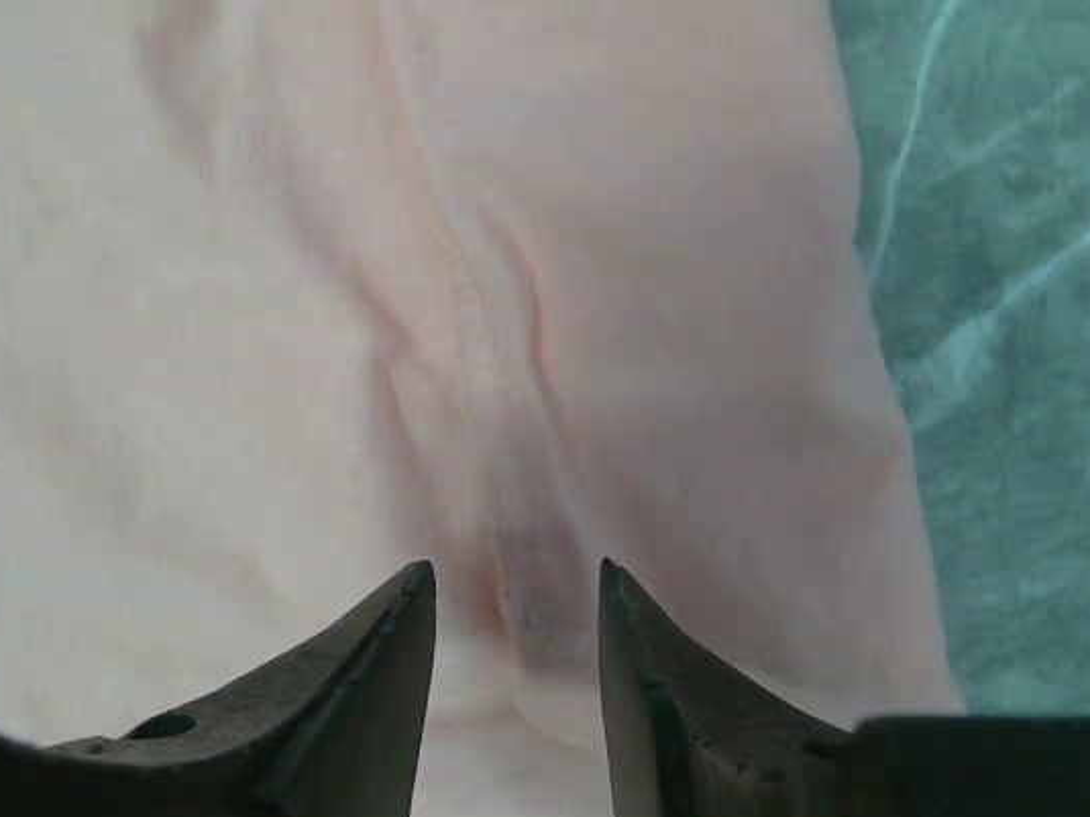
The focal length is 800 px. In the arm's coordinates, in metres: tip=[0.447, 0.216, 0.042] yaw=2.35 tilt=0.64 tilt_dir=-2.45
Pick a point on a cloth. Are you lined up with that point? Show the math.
Cloth: pixel (282, 247)
Where the gripper would land, going straight down: (511, 541)
Offset right in the image ≈ -0.044 m
Offset up in the image ≈ 0.061 m
Image right, in the arm's axes = (cos(yaw), sin(yaw)) = (cos(2.35), sin(2.35)) = (-0.703, 0.711)
Image up, in the arm's axes = (-sin(yaw), cos(yaw)) = (-0.711, -0.703)
Move = offset right × image right + offset up × image up = -0.044 × (-0.703, 0.711) + 0.061 × (-0.711, -0.703) = (-0.012, -0.074) m
New position = tip + move = (0.447, 0.216) + (-0.012, -0.074) = (0.435, 0.142) m
Distance to move = √((-0.012)² + (-0.074)²) = 0.075 m
Lined up (within 0.02 m)? 0.075 ≥ 0.02, so no
